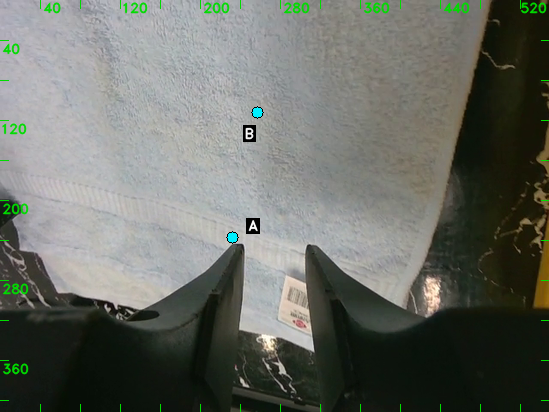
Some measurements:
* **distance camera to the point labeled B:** 17cm
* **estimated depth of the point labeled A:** 22cm
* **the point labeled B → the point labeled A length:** 9cm
